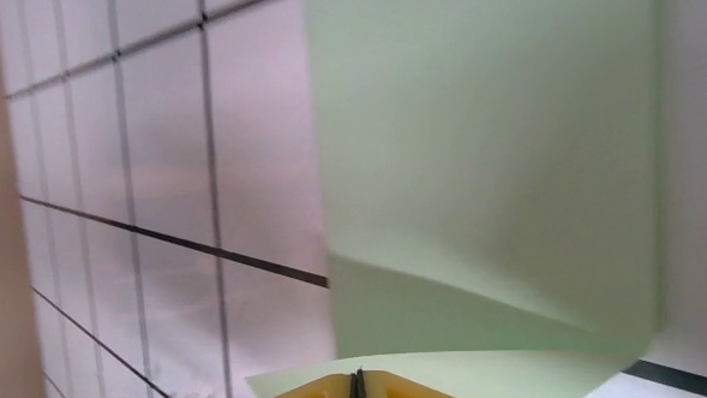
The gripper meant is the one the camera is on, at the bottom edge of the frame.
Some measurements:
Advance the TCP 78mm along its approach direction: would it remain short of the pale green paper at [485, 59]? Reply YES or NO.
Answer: NO
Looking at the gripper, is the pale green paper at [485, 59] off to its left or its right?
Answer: Easy: right.
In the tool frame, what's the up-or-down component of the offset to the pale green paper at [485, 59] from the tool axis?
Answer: Moving 56mm up aligns it.
